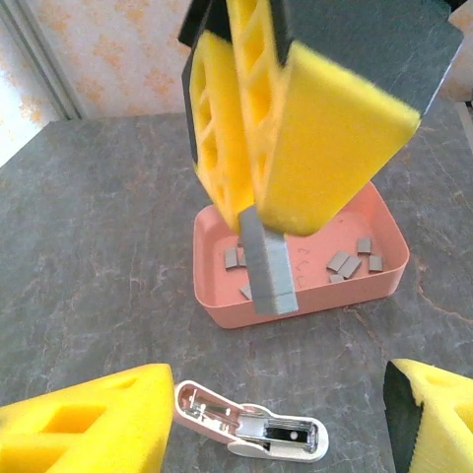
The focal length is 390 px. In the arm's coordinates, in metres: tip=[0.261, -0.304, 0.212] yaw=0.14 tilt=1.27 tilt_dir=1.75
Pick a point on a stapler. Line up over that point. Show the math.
Stapler: at (252, 426)
Going straight down, the gripper lands: below the picture
Offset right in the picture ≈ -0.042 m
Offset up in the picture ≈ 0.057 m
Picture right, in the arm's axes = (cos(yaw), sin(yaw)) = (cos(0.14), sin(0.14)) = (0.990, 0.140)
Picture up, in the arm's axes = (-sin(yaw), cos(yaw)) = (-0.140, 0.990)
Move = offset right * picture right + offset up * picture up = -0.042 * (0.990, 0.140) + 0.057 * (-0.140, 0.990) = (-0.050, 0.051) m
Goal = tip + move = (0.261, -0.304) + (-0.050, 0.051) = (0.211, -0.253) m
Length of the move = sqrt((-0.050)^2 + 0.051^2) = 0.071 m
Lined up to begin with (within 0.02 m)? 0.071 >= 0.02, so no
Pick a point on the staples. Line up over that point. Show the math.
Staples: at (349, 263)
Going straight down, the gripper lands: below the picture
Offset right in the picture ≈ 0.041 m
Offset up in the picture ≈ 0.204 m
Picture right, in the arm's axes = (cos(yaw), sin(yaw)) = (cos(0.14), sin(0.14)) = (0.990, 0.140)
Picture up, in the arm's axes = (-sin(yaw), cos(yaw)) = (-0.140, 0.990)
Move = offset right * picture right + offset up * picture up = 0.041 * (0.990, 0.140) + 0.204 * (-0.140, 0.990) = (0.012, 0.208) m
Goal = tip + move = (0.261, -0.304) + (0.012, 0.208) = (0.273, -0.096) m
Length of the move = sqrt(0.012^2 + 0.208^2) = 0.208 m
Lined up to begin with (within 0.02 m)? 0.208 >= 0.02, so no
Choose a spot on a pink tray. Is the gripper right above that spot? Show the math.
Pink tray: at (357, 293)
Going straight down, the gripper lands: below the picture
Offset right in the picture ≈ 0.042 m
Offset up in the picture ≈ 0.159 m
Picture right, in the arm's axes = (cos(yaw), sin(yaw)) = (cos(0.14), sin(0.14)) = (0.990, 0.140)
Picture up, in the arm's axes = (-sin(yaw), cos(yaw)) = (-0.140, 0.990)
Move = offset right * picture right + offset up * picture up = 0.042 * (0.990, 0.140) + 0.159 * (-0.140, 0.990) = (0.019, 0.163) m
Goal = tip + move = (0.261, -0.304) + (0.019, 0.163) = (0.280, -0.141) m
Length of the move = sqrt(0.019^2 + 0.163^2) = 0.164 m
Lined up (within 0.02 m)? 0.164 >= 0.02, so no
